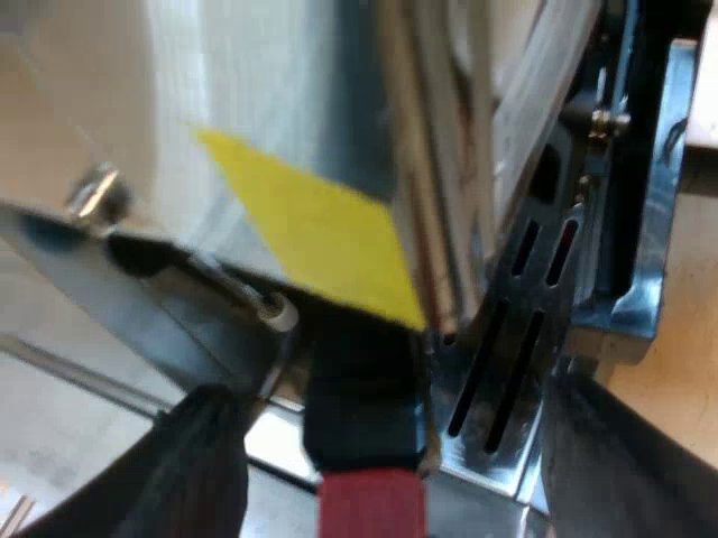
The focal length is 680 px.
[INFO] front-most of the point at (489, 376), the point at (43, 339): The point at (489, 376).
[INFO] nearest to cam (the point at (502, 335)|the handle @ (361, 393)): The handle @ (361, 393).
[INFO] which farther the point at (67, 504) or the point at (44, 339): The point at (44, 339).
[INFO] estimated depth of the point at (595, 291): 16.4 centimetres.
